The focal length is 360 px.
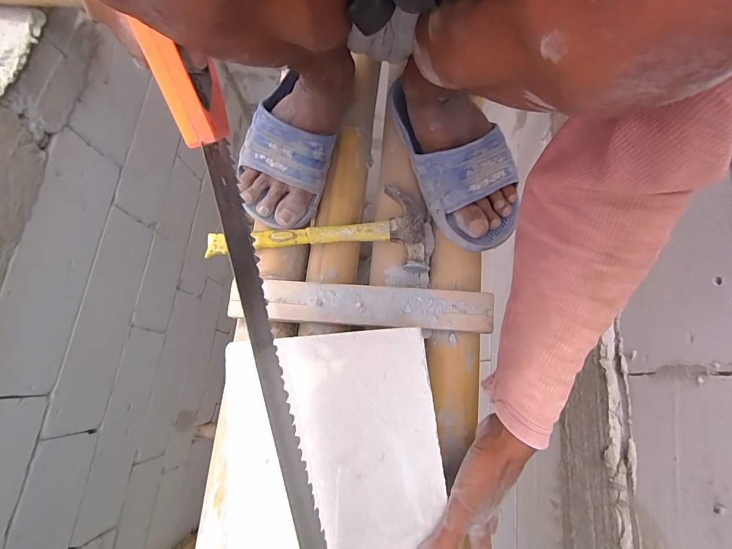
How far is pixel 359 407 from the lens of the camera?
0.345 m

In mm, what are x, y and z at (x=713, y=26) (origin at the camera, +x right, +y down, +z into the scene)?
(95, -67, 98)

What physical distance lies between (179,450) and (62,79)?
1.287 m

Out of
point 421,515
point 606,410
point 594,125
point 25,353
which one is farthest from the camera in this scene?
point 25,353

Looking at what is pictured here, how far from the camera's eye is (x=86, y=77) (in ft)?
2.735

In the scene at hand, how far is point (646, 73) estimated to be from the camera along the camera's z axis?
0.376 ft

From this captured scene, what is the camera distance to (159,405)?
1243 mm

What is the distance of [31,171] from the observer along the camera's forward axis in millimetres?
732

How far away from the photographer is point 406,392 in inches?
13.66

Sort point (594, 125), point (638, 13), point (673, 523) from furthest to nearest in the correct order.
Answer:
point (673, 523) → point (594, 125) → point (638, 13)

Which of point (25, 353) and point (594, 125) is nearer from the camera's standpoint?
point (594, 125)

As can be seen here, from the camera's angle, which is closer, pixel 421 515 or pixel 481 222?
pixel 421 515

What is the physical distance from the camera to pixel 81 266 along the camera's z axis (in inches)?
34.49

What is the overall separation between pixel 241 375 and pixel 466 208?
313mm

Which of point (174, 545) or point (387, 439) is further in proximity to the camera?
point (174, 545)

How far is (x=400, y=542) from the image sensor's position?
318mm

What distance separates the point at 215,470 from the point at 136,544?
1.205m

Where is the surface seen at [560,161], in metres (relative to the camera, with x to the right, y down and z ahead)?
(0.137, -0.080, 0.254)

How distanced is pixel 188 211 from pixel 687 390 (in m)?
1.369

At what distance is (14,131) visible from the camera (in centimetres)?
69.3

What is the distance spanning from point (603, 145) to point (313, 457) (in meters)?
0.339

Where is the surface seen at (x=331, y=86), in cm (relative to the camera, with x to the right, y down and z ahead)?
(-4.0, -21.3, 40.8)

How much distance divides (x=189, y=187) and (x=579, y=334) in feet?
4.281
